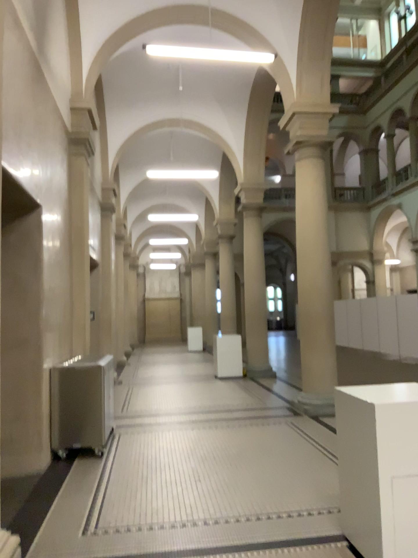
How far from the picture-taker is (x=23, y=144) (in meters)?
3.96

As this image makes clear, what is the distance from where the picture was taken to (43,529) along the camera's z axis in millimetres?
3359

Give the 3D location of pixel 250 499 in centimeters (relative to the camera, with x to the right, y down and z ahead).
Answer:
(33, 181, 381)

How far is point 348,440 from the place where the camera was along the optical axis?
2.94 m

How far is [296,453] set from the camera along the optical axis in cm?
491

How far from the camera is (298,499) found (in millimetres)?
3760

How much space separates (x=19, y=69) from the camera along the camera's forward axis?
131 inches

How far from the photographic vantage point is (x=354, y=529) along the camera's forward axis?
114 inches

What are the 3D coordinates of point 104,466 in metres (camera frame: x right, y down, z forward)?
(-1.07, 1.92, 4.73)

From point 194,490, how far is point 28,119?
3449 millimetres

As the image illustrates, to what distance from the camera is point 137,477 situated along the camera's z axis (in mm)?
4395

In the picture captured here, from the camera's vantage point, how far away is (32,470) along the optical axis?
4305 mm

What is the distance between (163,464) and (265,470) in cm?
104

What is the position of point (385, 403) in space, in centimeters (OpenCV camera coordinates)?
(102, 73, 271)
